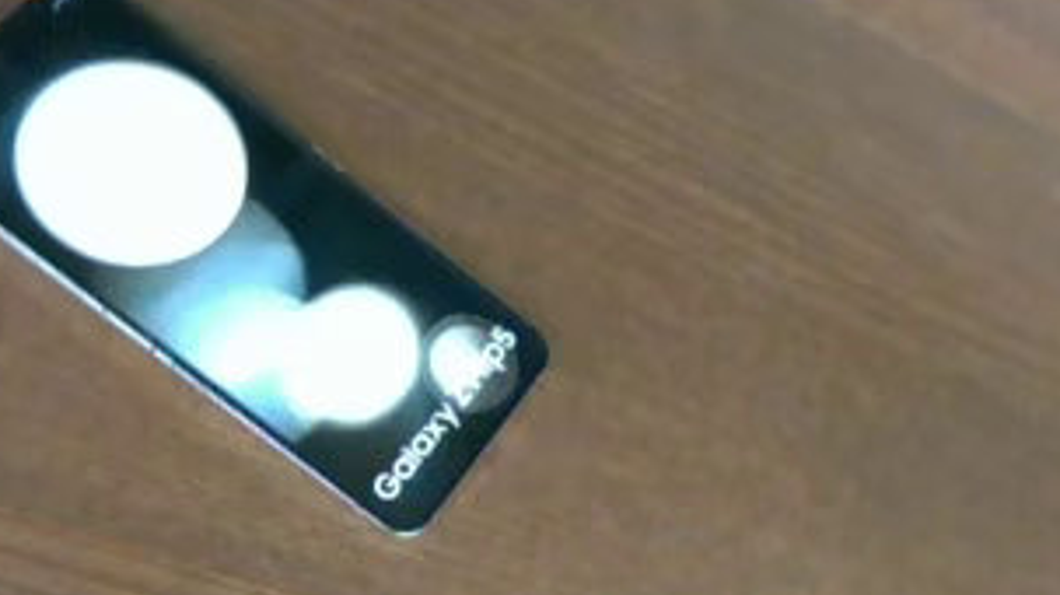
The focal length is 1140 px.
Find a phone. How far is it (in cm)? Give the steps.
Pixel: (96, 145)
Edges: (145, 344), (306, 141)
Span in the image = √((306 - 145)² + (344 - 141)²) = 259 px
Actual span ≈ 7.2 cm
Distance from the camera = focal length × actual span / span in the image = 1140 × 7.2 / 259 = 31.7 cm
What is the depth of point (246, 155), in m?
0.311
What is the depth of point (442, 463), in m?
0.311
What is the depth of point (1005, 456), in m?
0.377
